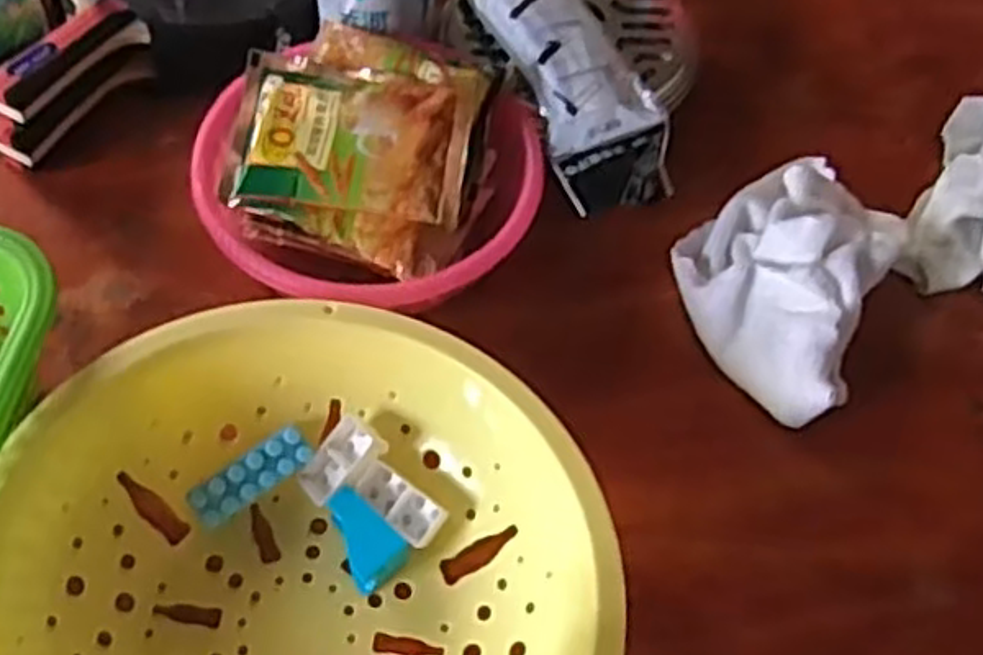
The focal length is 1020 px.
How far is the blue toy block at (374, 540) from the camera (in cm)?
44.6
